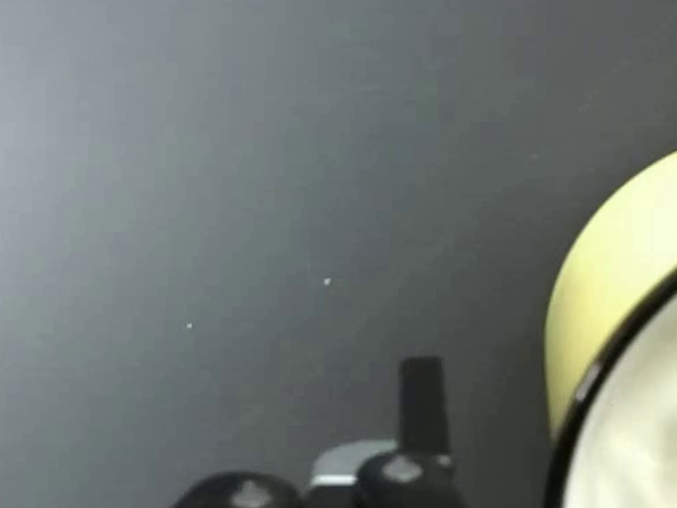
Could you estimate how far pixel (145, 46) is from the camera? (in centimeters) I'd estimate 20.6 centimeters.
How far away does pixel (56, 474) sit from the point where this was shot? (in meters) Maybe 0.232 meters.
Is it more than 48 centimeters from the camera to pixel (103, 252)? No.
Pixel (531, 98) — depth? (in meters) I'd say 0.199 meters.
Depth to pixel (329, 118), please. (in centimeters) It's about 20.5 centimeters away.
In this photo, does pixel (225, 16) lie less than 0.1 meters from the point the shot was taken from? No.
